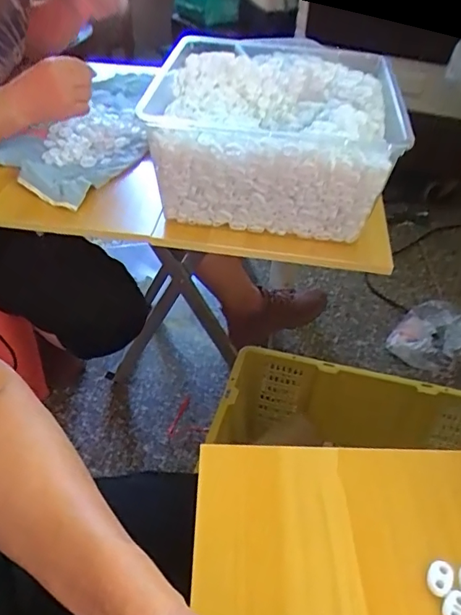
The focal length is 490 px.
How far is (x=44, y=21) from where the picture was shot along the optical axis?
0.91m

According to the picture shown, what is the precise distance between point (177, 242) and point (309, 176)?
0.593ft

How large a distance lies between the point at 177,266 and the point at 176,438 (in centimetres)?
37.2

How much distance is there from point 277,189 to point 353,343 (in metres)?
0.72

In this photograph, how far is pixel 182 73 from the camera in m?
0.69

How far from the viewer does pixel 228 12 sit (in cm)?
175.2

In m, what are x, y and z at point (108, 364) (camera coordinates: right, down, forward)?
(-0.274, 0.128, 1.093)

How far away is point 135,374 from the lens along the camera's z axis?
1.08 meters

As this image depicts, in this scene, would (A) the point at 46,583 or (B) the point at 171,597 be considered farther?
(A) the point at 46,583

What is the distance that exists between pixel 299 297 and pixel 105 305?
43.3cm

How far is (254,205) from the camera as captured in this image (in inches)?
23.06

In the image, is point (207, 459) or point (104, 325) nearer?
point (207, 459)

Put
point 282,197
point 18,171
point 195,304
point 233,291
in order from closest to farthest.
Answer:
point 282,197 → point 18,171 → point 195,304 → point 233,291

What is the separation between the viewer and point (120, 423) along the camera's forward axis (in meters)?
1.02

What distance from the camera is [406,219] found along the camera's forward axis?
4.947 feet

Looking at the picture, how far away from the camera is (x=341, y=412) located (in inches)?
34.17

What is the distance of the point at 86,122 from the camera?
2.602 ft

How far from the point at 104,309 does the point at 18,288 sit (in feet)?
0.46

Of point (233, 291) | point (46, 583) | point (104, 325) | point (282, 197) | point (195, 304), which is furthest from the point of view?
point (233, 291)

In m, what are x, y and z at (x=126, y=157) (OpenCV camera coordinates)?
(-0.156, -0.226, 0.733)

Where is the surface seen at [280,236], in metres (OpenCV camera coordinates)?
(0.063, -0.089, 0.608)

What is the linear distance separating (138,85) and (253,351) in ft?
1.72

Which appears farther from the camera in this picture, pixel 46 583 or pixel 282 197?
pixel 282 197
